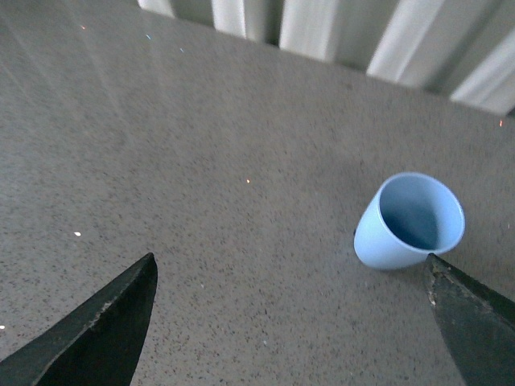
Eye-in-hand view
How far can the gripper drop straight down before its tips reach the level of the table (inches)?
9.8 inches
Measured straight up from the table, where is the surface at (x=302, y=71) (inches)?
0.0 inches
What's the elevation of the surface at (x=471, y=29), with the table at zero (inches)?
3.9 inches
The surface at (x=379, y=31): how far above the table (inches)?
2.4 inches
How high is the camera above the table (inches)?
13.7 inches
